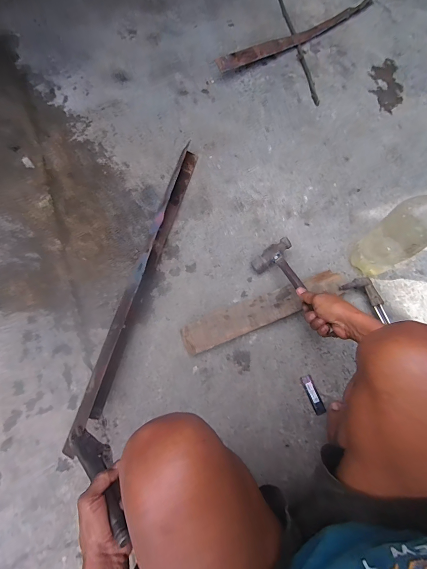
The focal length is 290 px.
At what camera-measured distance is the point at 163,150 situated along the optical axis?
860 millimetres

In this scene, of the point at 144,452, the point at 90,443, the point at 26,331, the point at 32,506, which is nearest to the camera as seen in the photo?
the point at 144,452

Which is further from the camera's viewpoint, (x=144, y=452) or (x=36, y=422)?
(x=36, y=422)

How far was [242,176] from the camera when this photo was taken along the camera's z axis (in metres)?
0.825

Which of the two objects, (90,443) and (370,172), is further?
(370,172)

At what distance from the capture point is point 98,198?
80.0cm

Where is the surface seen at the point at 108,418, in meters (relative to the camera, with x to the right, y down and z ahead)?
(-0.225, 0.286, 0.620)

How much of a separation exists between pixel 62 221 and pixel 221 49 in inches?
31.62

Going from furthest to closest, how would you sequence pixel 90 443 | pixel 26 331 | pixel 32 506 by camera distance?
1. pixel 26 331
2. pixel 32 506
3. pixel 90 443

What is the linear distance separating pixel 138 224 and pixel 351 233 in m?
0.569

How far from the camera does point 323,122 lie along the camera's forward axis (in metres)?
0.891

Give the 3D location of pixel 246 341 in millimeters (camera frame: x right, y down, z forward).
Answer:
(77, 133, 678)

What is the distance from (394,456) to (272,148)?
806 millimetres

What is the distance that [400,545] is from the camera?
26.3 cm

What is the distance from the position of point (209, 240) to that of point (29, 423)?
58.0cm

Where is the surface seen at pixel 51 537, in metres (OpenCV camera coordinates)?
(-0.305, 0.475, 0.546)

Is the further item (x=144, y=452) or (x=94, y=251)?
(x=94, y=251)

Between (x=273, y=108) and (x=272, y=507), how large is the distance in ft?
3.280

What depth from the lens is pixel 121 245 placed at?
75.6 cm

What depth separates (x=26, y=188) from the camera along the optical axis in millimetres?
809

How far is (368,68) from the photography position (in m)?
0.969

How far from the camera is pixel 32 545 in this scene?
0.537m

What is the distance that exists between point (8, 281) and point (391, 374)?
2.685ft
